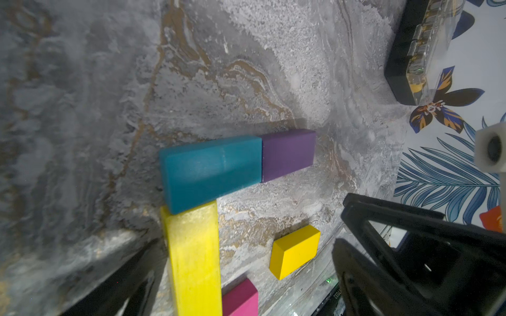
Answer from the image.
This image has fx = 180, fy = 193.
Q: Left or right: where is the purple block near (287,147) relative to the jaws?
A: right
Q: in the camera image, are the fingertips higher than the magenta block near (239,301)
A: Yes.
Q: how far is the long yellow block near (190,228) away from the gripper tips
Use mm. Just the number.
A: 34
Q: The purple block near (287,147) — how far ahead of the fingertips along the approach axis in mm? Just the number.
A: 55
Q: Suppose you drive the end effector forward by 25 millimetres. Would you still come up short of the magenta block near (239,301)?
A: No.
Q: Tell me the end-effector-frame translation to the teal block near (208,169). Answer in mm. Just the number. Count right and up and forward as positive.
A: (-22, 36, 18)
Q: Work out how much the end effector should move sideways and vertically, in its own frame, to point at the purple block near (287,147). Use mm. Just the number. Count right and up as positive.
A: (28, 31)
